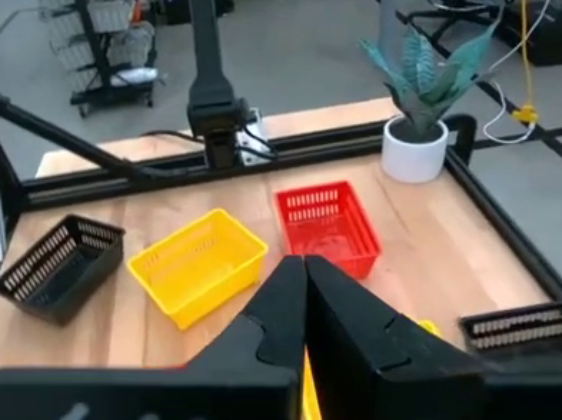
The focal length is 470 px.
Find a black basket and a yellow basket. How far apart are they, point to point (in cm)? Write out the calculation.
Black basket: pixel (49, 283), depth: about 65.4 cm
Yellow basket: pixel (199, 265), depth: about 64.8 cm
Gap in the image plane: about 21.3 cm
Depth gap = 65.4 - 64.8 = 0.6 cm
Distance = sqrt(gap in the image plane^2 + depth gap^2) = sqrt(21.3^2 + 0.6^2) = 21.3 cm
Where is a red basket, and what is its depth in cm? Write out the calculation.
Position in the image: (329, 232)
Opposite edges: (287, 242), (368, 224)
Span in pixels = sqrt((368 - 287)^2 + (242 - 224)^2) = 83 px
Real span: about 11.8 cm
Depth = focal length * real span / span in pixels = 470 * 11.8 / 83 = 66.8 cm
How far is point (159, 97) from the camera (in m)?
2.725
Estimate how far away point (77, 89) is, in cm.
258.2
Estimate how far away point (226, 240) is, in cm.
65.6
